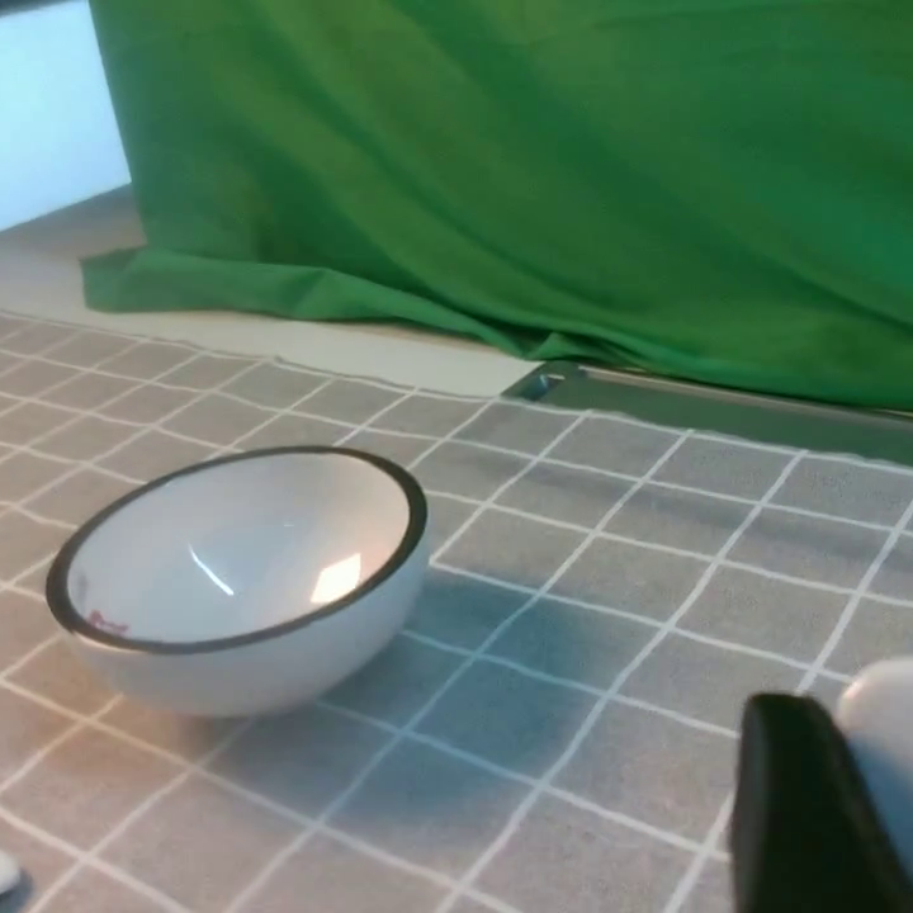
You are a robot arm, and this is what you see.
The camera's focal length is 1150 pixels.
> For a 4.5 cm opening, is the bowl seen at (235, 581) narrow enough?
No.
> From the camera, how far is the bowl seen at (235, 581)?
Approximately 36.9 cm.
